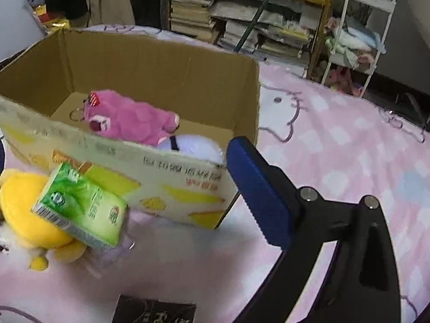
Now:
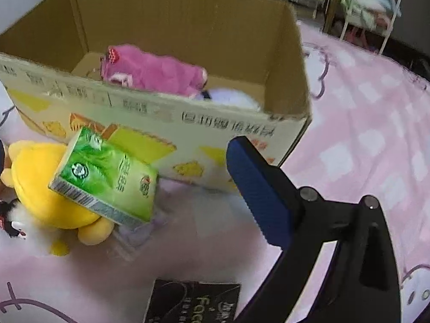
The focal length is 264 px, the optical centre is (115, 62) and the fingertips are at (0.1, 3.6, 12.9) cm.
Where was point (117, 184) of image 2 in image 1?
[89, 212]
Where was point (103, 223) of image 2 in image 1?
[77, 245]
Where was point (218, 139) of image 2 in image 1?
[176, 180]
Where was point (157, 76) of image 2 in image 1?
[132, 120]
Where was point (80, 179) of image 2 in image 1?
[58, 206]
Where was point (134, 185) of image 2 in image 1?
[104, 214]
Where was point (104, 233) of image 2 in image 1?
[77, 253]
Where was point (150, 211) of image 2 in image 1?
[117, 237]
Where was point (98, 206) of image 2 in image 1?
[72, 229]
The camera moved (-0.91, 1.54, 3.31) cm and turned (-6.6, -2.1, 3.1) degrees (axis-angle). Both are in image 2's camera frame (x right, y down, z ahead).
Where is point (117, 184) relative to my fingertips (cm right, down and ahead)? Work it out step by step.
Same point in image 1: (89, 212)
Lens distortion: too large to triangulate
Estimated depth ≈ 16.8 cm
Right of the camera ≈ 0.1 cm
Down from the camera ≈ 8.4 cm
Offset = (right, down, depth) - fingertips = (0.1, 8.4, 16.8) - (0.1, 3.6, 12.9) = (0.0, 4.8, 3.9) cm
Between the fingers? no
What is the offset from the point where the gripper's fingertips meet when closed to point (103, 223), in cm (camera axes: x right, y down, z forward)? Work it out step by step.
Same point in image 1: (77, 245)
Lens distortion: too large to triangulate
Estimated depth ≈ 17.2 cm
Right of the camera ≈ -0.9 cm
Down from the camera ≈ 12.2 cm
Offset = (right, down, depth) - fingertips = (-0.9, 12.2, 17.2) - (0.1, 3.6, 12.9) = (-1.0, 8.6, 4.3) cm
Between the fingers? no
